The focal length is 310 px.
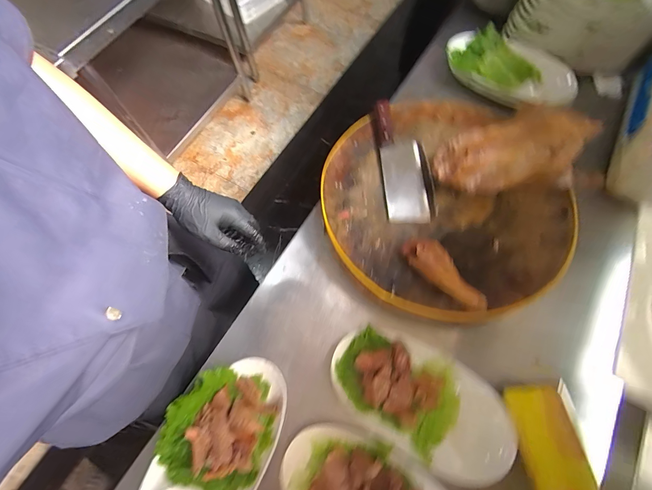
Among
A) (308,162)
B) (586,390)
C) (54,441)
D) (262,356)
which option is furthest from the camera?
(308,162)

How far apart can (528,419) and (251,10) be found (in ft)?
6.840

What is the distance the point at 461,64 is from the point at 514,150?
15.46 inches

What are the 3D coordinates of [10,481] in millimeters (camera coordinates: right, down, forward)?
(-1187, 890, 1168)

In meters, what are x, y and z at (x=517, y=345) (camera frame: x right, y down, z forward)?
(0.410, 0.215, 0.665)

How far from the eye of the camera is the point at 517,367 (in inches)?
25.87

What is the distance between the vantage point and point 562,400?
45.5cm

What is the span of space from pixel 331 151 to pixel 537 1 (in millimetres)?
548

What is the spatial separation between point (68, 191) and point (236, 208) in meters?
0.218

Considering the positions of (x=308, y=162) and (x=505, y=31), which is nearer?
(x=505, y=31)

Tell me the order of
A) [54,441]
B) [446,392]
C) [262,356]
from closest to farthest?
[54,441]
[446,392]
[262,356]

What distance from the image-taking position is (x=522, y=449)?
484 millimetres

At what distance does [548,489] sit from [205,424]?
517 mm

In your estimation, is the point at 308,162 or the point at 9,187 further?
the point at 308,162

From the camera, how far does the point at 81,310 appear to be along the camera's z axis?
249 millimetres

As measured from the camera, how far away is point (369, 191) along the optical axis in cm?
62.1

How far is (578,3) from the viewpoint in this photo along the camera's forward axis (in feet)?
2.035

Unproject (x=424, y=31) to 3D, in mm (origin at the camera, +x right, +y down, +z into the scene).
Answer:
(404, -877, 1279)

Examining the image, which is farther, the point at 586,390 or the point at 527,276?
the point at 586,390

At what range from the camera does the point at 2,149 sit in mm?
224

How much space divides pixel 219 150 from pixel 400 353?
155.1 cm

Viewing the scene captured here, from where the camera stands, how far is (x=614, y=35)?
2.128 feet

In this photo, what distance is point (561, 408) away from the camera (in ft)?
1.495
